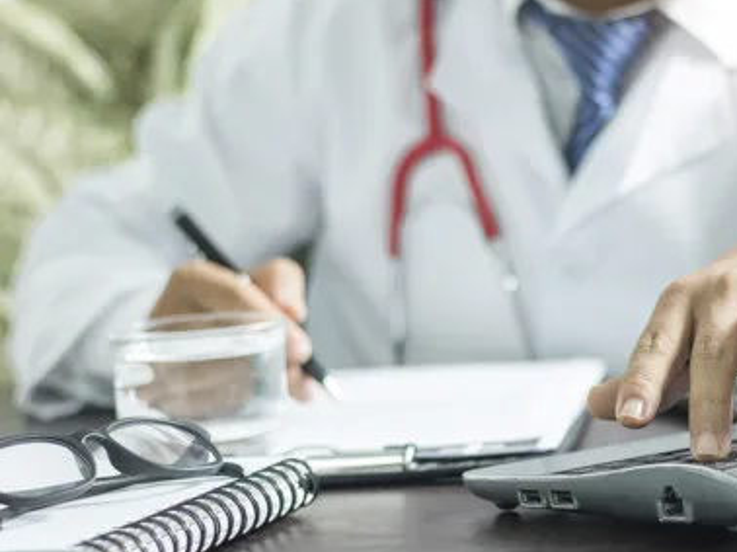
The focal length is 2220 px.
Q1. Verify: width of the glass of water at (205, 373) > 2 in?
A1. yes

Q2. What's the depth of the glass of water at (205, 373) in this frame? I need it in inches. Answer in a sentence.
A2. Seen from the camera, the glass of water at (205, 373) lies at a depth of 40.2 in.

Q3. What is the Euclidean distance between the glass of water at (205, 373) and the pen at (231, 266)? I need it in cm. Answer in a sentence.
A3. Measured in 3D, the distance from the glass of water at (205, 373) to the pen at (231, 266) is 15.0 cm.

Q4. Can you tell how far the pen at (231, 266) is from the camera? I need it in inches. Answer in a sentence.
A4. Seen from the camera, the pen at (231, 266) lies at a depth of 45.8 in.

